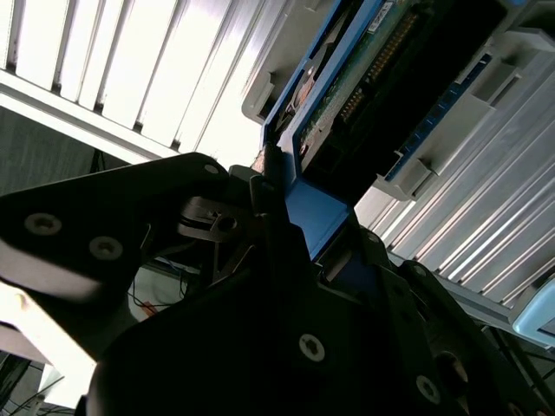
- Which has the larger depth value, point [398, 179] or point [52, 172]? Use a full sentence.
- When point [398, 179] and point [52, 172] are compared by camera distance, the farther is point [52, 172].
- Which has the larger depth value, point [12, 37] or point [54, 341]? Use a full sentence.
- When point [12, 37] and point [54, 341] are compared by camera distance, the farther is point [12, 37].
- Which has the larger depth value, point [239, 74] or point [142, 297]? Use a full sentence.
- When point [239, 74] and point [142, 297] are compared by camera distance, the farther is point [142, 297].
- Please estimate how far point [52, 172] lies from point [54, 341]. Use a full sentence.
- Between point [52, 172] and point [54, 341], the distance is 141.3 centimetres.
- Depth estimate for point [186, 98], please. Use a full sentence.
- Point [186, 98] sits 32.6 centimetres from the camera.
